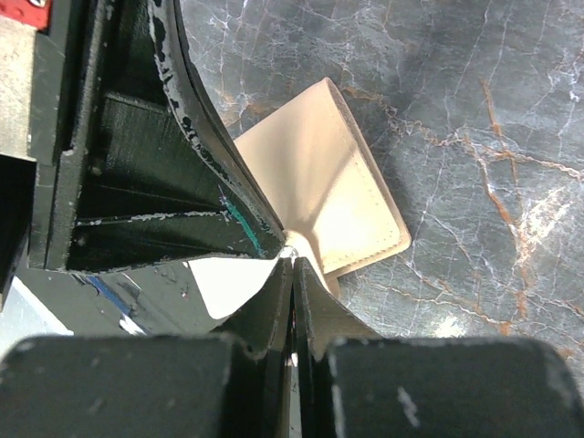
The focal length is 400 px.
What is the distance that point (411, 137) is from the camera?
0.530 ft

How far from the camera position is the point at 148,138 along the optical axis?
0.354ft

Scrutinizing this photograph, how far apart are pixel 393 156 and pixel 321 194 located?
3.5cm

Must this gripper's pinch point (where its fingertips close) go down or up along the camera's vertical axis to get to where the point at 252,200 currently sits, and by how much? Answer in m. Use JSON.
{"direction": "up", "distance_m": 0.024}

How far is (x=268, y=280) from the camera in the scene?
0.116 m

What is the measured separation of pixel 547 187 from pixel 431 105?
0.053 metres

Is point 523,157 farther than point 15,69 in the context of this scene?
Yes

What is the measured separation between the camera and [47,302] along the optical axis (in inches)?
11.58

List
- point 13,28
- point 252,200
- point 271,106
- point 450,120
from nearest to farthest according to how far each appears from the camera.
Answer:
point 13,28
point 252,200
point 450,120
point 271,106

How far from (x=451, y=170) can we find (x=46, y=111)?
0.451 feet

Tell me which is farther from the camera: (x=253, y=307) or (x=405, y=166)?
(x=405, y=166)

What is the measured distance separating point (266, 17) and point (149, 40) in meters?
0.111

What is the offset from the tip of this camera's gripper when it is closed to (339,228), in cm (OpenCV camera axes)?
(1.9, -1.4, 1.1)

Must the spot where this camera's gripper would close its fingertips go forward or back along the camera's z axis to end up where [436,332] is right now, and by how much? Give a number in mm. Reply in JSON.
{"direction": "forward", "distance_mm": 21}

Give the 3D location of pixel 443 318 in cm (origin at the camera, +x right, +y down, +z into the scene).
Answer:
(6.5, 4.3, 16.8)

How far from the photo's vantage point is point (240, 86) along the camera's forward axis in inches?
7.66

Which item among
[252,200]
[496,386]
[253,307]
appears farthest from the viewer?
[252,200]

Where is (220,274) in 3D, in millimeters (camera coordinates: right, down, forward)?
(-35, 27, 196)

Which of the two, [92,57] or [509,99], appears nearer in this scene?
[92,57]

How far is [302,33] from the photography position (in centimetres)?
17.6

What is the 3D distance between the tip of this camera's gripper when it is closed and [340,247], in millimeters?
24

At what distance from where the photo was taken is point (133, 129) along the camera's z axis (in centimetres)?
10.5

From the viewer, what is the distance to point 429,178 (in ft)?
0.529

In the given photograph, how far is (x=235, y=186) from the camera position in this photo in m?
0.124

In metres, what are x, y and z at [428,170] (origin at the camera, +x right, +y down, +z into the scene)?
(0.056, -0.020, 0.161)

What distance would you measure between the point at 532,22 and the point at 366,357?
15.3 centimetres

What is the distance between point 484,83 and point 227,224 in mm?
109
